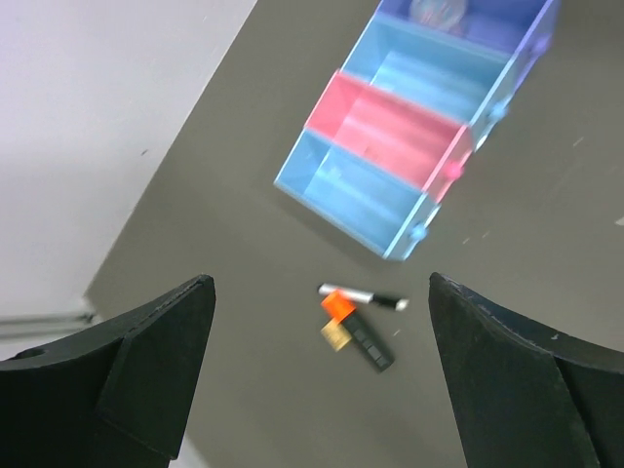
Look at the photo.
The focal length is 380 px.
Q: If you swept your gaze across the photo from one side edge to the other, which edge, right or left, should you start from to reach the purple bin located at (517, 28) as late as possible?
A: left
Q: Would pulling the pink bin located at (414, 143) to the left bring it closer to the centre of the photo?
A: yes
